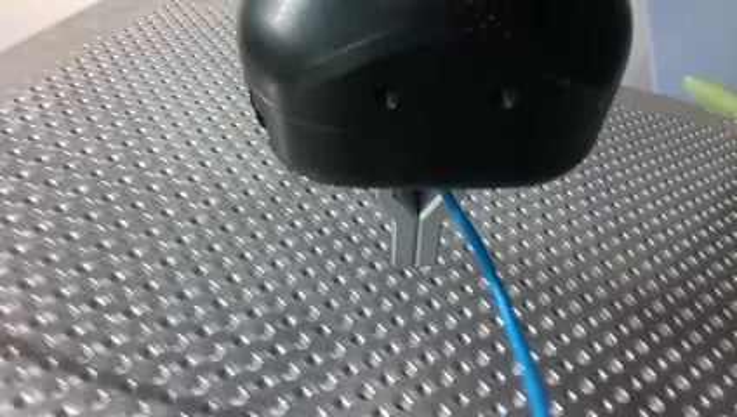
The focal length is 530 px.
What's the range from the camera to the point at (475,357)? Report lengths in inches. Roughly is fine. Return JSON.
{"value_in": 12}

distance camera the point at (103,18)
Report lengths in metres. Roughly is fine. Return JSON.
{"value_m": 0.55}

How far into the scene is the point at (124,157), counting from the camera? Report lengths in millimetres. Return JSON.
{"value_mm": 383}

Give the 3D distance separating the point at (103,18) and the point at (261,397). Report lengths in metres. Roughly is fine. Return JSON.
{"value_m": 0.47}

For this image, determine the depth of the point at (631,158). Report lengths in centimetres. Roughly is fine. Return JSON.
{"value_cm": 51}

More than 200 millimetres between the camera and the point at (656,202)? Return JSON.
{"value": true}

